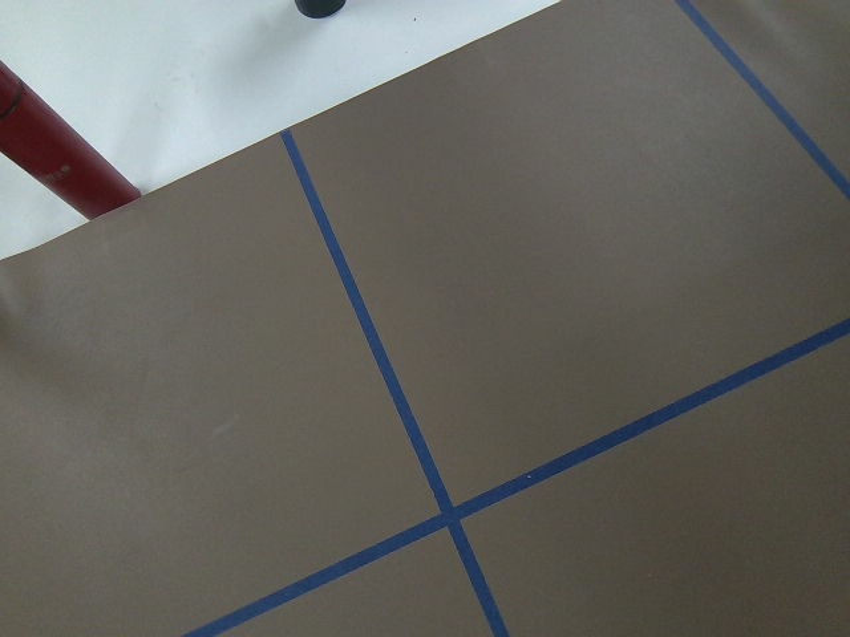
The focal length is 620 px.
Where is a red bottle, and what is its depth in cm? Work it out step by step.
Location: (55, 151)
Endpoints: (28, 172), (71, 127)
Size in pixels = √((71 - 28)² + (172 - 127)²) = 62 px
Actual size ≈ 5.5 cm
Distance from the camera = focal length · actual size / size in pixels = 620 · 5.5 / 62 = 55.0 cm
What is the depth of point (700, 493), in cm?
43.7
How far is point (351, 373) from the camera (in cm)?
50.6
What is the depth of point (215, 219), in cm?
57.6
